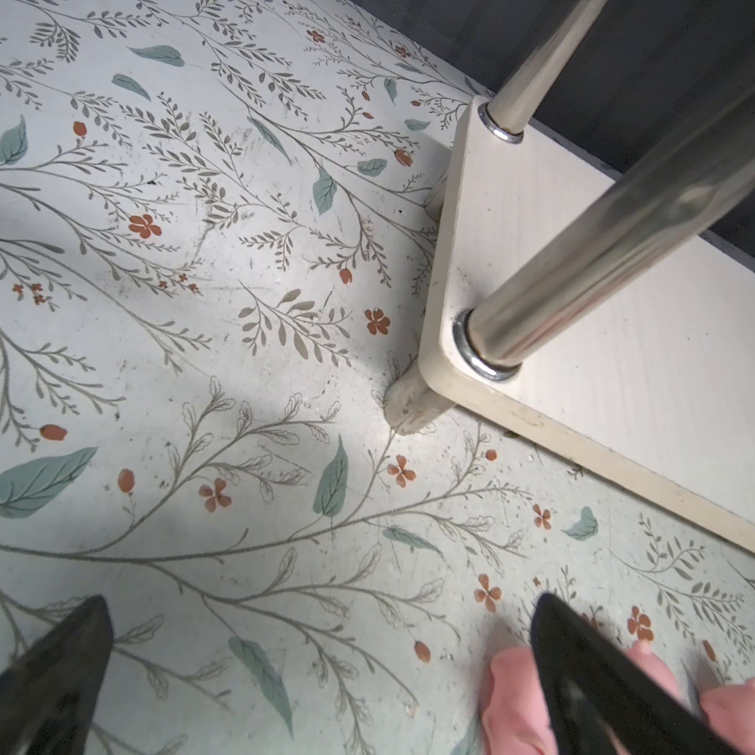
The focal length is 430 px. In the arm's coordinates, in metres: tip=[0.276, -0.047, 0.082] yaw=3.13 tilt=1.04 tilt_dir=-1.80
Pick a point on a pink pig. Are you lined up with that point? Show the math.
Pink pig: pixel (745, 716)
Spot straight below the gripper: (248, 632)
Gap right in the image ≈ 0.224 m
Gap up in the image ≈ -0.032 m
Image right, in the arm's axes = (cos(yaw), sin(yaw)) = (cos(3.13), sin(3.13)) = (-1.000, 0.012)
Image up, in the arm's axes = (-sin(yaw), cos(yaw)) = (-0.012, -1.000)
Move = gap right × image right + gap up × image up = 0.224 × (-1.000, 0.012) + (-0.032) × (-0.012, -1.000) = (-0.224, 0.035) m
New position = tip + move = (0.276, -0.047) + (-0.224, 0.035) = (0.052, -0.012) m
Length of the move = √((-0.224)² + 0.035²) = 0.227 m
Lined up (within 0.02 m)? 0.227 ≥ 0.02, so no
